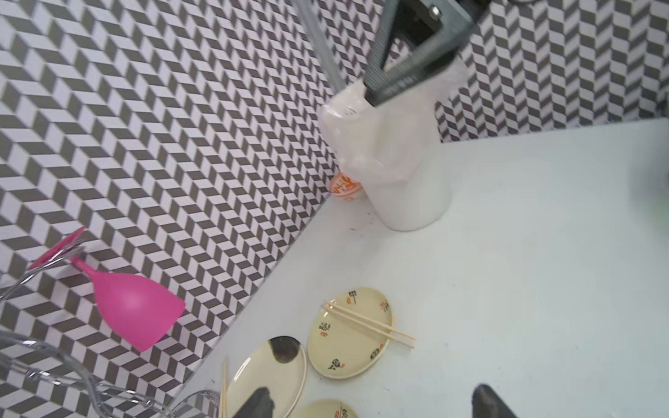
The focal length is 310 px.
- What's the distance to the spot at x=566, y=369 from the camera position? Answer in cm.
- 32 centimeters.
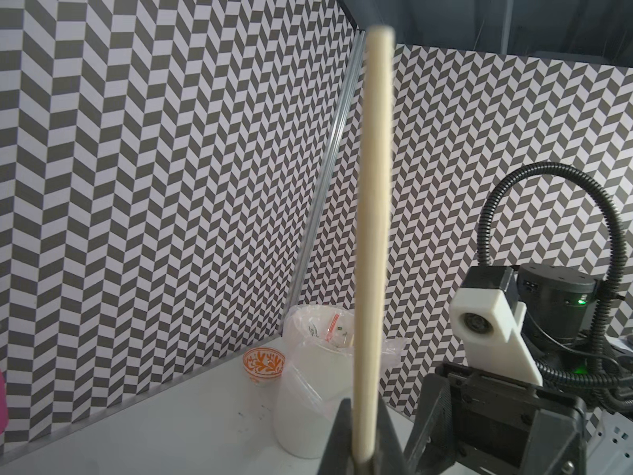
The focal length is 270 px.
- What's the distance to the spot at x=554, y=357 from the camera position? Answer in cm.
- 20 centimeters.
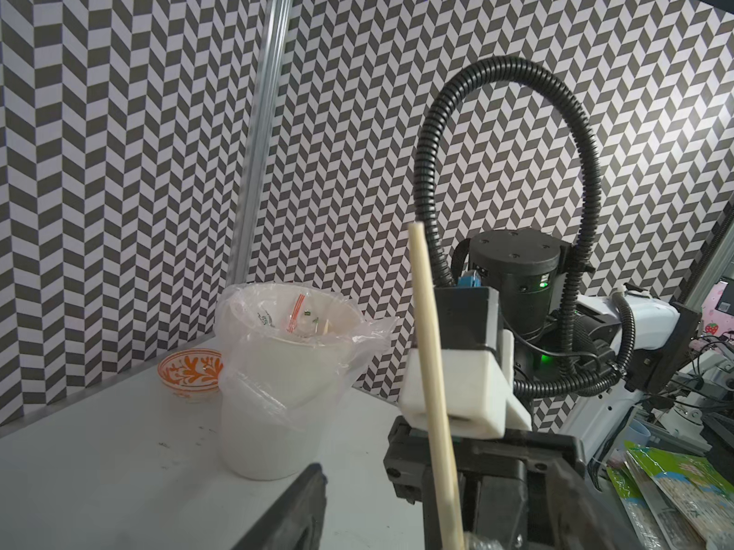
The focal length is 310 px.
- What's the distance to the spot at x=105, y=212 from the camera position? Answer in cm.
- 52 centimeters.
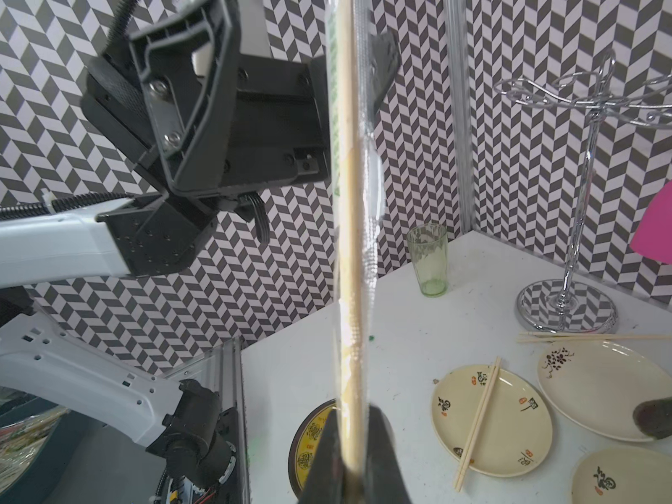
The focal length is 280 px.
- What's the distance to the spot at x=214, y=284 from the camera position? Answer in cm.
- 65 centimeters.
